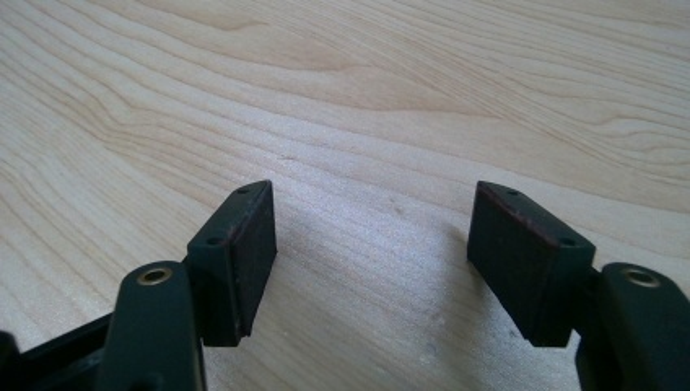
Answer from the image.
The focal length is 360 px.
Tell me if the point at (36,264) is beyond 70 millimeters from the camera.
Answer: yes
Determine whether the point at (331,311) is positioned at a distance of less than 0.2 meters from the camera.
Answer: yes
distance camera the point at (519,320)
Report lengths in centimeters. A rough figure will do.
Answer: Depth: 8 centimeters.
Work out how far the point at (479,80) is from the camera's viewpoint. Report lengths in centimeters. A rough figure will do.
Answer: Somewhere near 15 centimeters.
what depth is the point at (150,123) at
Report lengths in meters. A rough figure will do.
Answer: It's 0.14 meters away.
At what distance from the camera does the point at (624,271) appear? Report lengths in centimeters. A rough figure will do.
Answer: That's 6 centimeters.
